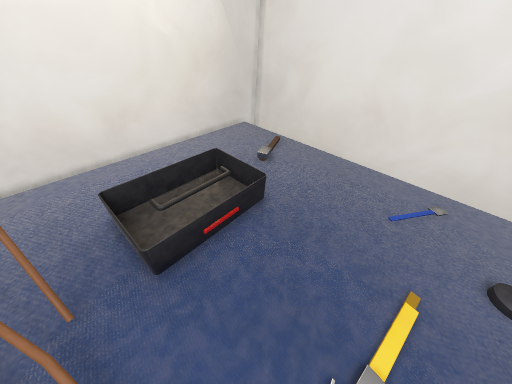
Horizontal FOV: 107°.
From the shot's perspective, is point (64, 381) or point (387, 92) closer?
point (64, 381)

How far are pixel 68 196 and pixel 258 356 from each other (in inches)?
37.82

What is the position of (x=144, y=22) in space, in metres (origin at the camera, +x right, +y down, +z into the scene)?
(-0.518, -0.788, 0.884)

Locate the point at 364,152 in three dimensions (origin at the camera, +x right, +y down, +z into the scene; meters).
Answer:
(0.723, -0.263, 1.268)

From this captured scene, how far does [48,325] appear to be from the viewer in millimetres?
465

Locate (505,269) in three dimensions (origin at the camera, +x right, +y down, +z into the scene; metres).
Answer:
(0.865, 0.269, 0.660)

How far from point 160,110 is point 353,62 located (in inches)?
45.27

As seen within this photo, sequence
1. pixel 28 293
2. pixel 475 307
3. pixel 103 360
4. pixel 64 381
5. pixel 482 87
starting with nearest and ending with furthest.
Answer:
pixel 64 381, pixel 103 360, pixel 28 293, pixel 475 307, pixel 482 87

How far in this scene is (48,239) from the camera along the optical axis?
64.8 cm

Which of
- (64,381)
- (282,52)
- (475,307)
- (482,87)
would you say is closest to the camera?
(64,381)

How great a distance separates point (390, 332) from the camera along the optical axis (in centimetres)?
48.5

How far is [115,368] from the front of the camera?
41.3 centimetres

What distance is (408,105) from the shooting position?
101.9 cm

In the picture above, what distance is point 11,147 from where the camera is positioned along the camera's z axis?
2.475 ft

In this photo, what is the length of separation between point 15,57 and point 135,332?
1007mm

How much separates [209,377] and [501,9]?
1537 millimetres

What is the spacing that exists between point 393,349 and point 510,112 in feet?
3.62

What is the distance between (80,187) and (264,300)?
94.1 cm

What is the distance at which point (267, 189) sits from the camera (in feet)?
3.05

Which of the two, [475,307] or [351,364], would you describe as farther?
[475,307]

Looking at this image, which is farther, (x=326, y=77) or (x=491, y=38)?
(x=326, y=77)

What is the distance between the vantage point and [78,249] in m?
0.62

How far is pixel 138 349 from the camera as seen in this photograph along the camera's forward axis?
1.442ft
